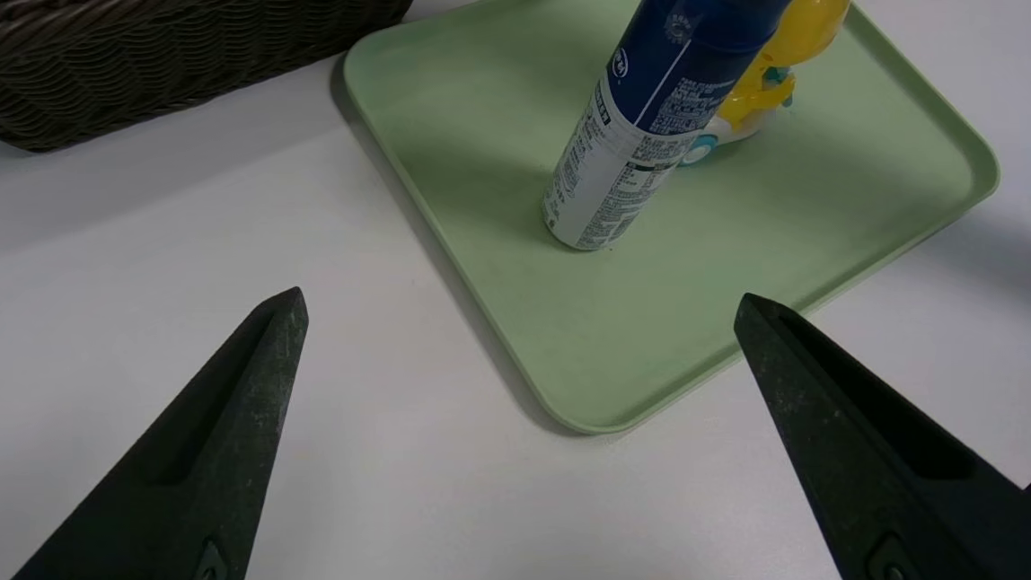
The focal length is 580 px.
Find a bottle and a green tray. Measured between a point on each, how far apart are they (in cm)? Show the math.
Bottle: at (692, 41), depth ≈ 19.2 cm
Green tray: at (776, 221), depth ≈ 35.4 cm
Difference across the image ≈ 11.6 cm
Depth difference = 35.4 - 19.2 = 16.2 cm
Total distance = sqrt(difference across the image^2 + depth difference^2) = sqrt(11.6^2 + 16.2^2) = 19.9 cm
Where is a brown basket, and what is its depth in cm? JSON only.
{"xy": [54, 70], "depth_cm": 23.7}
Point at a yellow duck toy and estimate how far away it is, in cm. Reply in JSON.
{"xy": [748, 97], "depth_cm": 32.0}
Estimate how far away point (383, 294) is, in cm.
29.6
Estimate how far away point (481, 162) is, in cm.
33.4
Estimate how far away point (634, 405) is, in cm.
29.4
